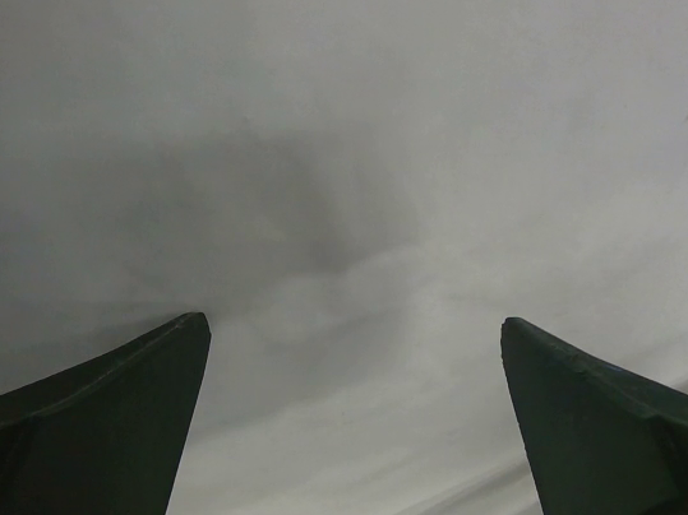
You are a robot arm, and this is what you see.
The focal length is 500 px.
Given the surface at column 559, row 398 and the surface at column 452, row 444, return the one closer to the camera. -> It's the surface at column 559, row 398.
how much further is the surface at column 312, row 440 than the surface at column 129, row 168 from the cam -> 74 millimetres behind.
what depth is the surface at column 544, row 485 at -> About 114 millimetres from the camera.
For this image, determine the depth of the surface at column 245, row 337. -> Roughly 163 millimetres from the viewpoint.
